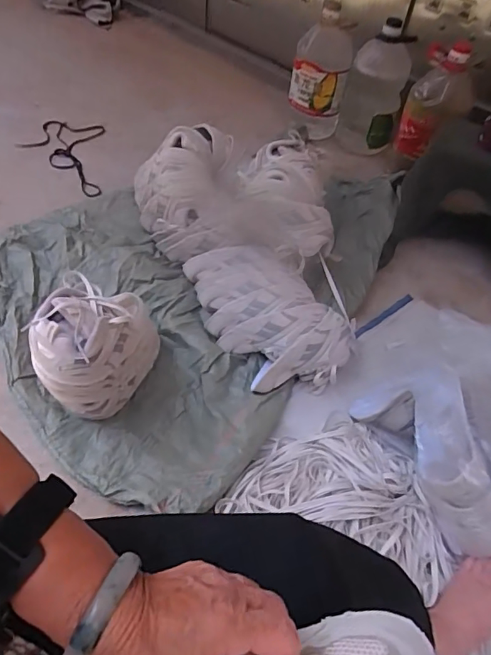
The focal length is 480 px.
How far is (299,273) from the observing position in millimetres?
920

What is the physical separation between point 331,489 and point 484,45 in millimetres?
1229

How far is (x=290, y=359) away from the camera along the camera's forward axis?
853mm

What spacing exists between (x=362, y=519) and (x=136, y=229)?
79.6cm

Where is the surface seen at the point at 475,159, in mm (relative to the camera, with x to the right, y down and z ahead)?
(501, -366, 1053)

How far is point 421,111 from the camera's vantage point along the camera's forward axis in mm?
1220

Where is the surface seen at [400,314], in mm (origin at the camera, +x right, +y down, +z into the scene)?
(340, -30, 1059)

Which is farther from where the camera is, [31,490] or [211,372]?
[211,372]

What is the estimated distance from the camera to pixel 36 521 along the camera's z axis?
257mm

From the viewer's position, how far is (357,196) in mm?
1236

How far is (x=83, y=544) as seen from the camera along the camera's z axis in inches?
10.73

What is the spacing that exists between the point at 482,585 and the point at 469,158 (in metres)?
0.842

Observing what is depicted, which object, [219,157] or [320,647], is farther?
[219,157]

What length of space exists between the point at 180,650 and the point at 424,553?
1.802 feet

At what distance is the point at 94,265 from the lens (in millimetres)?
989

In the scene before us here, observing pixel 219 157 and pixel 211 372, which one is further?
pixel 219 157

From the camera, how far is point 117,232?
3.620ft

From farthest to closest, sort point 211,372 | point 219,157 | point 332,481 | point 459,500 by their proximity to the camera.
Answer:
point 219,157, point 211,372, point 332,481, point 459,500

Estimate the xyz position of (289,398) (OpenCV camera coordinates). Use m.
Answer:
(0.080, 0.130, 0.885)

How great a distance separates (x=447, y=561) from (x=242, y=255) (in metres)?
0.624

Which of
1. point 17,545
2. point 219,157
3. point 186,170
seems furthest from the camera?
point 219,157

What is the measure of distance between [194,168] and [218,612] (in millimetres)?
916

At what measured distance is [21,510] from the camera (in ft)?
0.839
